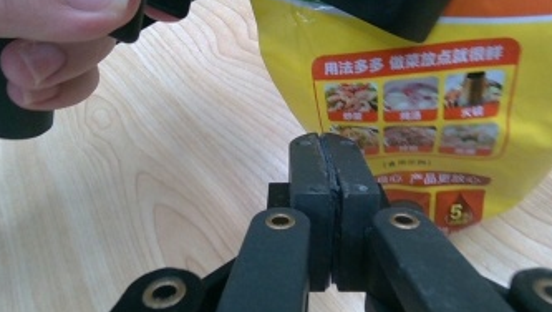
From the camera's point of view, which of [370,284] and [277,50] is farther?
[277,50]

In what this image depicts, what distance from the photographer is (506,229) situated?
0.148 metres

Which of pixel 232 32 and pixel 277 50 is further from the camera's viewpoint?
pixel 232 32

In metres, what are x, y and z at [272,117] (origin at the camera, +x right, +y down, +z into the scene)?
(-0.002, -0.024, 0.217)

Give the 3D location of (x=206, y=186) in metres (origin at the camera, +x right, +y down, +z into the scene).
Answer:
(-0.038, 0.016, 0.198)

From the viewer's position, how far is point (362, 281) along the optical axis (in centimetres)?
8.0

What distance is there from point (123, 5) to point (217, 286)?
63 millimetres

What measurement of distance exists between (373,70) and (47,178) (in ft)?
0.724

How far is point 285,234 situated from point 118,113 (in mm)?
220

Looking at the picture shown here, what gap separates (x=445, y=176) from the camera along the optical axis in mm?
115

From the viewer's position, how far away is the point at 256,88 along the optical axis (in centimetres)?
23.4

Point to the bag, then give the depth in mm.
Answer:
[428,105], 97 mm

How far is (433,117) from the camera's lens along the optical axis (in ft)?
0.324

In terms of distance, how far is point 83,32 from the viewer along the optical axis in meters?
0.081

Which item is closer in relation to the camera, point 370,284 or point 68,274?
point 370,284

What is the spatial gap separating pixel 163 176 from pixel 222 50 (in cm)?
11.0

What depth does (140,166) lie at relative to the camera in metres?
0.218

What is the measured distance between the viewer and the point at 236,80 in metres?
0.244
